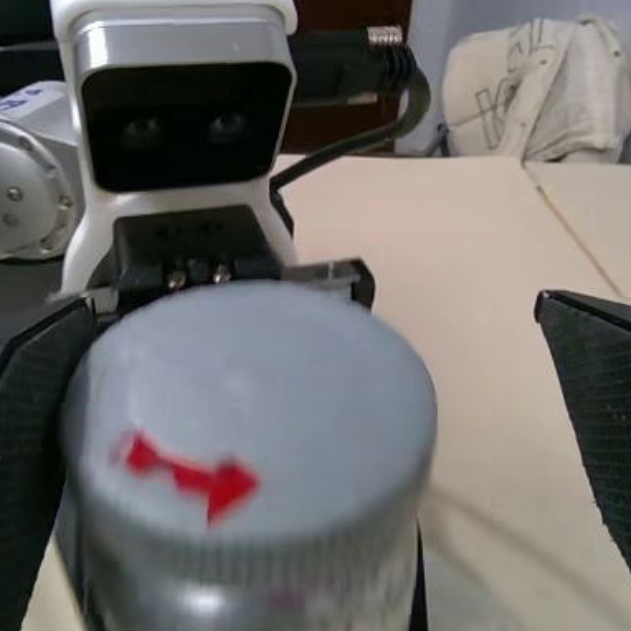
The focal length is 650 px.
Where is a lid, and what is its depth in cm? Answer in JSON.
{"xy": [251, 423], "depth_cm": 7.5}
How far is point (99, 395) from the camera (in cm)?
8.3
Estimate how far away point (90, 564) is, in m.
0.08
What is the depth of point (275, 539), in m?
0.07
